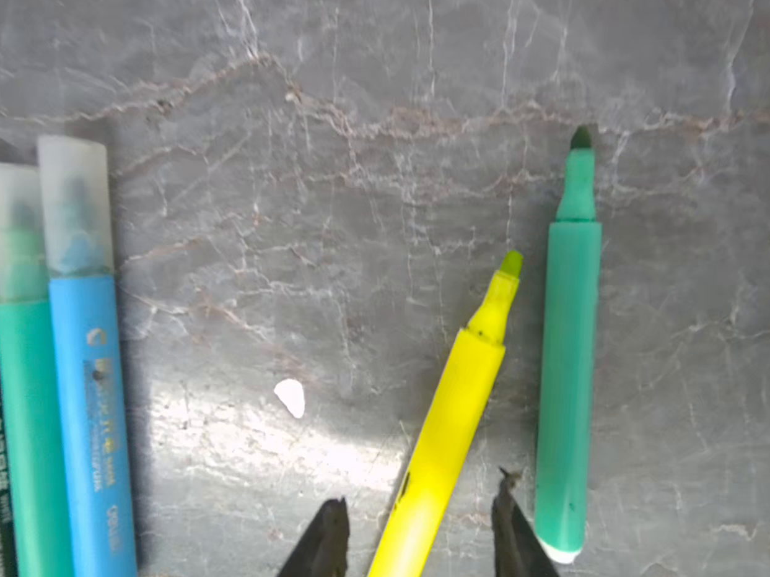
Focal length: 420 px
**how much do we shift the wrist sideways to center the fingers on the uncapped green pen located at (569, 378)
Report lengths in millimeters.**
It comes to 46 mm right.

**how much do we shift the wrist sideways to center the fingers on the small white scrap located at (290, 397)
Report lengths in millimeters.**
It comes to 38 mm left.

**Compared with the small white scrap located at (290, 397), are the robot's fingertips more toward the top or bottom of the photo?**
The robot's fingertips are closer to the bottom edge than the small white scrap located at (290, 397).

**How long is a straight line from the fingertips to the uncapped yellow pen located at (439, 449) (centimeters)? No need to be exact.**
approx 3 cm

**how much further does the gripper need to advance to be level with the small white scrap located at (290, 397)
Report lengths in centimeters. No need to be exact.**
That'd be 4 cm.

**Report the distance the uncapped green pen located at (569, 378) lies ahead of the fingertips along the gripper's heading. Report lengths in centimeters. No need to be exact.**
Around 4 cm to go.

